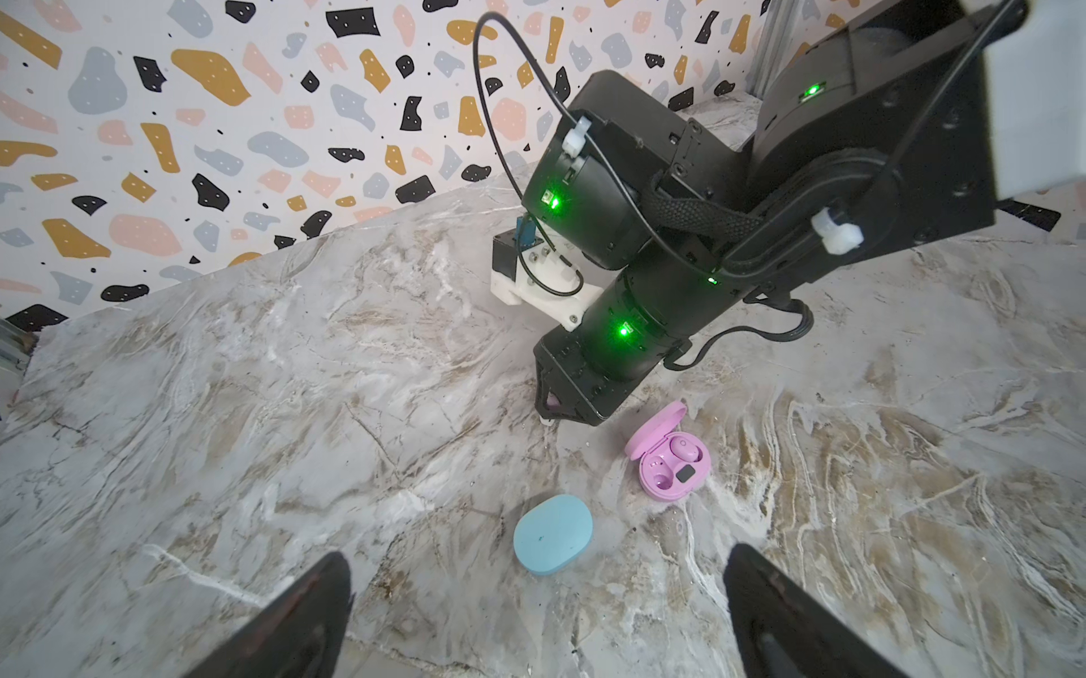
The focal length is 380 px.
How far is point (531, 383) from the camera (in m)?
0.372
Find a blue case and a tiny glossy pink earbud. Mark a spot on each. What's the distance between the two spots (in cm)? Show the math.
Blue case: pixel (552, 535), depth ≈ 26.8 cm
Tiny glossy pink earbud: pixel (684, 450), depth ≈ 29.9 cm
Offset across the image ≈ 11.6 cm
Depth offset = 29.9 - 26.8 = 3.1 cm
Distance = √(offset across the image² + depth offset²) = √(11.6² + 3.1²) = 12.0 cm
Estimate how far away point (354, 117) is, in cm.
49.1
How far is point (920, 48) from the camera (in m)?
0.113
